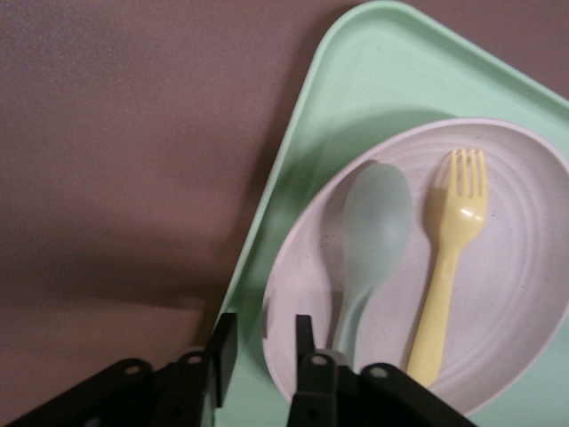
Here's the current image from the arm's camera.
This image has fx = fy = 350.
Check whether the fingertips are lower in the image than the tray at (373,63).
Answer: yes
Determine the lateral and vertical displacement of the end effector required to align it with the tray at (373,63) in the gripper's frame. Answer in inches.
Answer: right by 2.0 inches; up by 5.3 inches
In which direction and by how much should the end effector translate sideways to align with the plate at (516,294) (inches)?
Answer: right by 6.4 inches
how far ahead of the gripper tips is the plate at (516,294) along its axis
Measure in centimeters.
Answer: 6.4 centimeters
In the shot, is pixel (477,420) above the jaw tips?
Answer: no
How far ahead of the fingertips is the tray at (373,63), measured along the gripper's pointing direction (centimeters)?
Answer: 1.1 centimeters
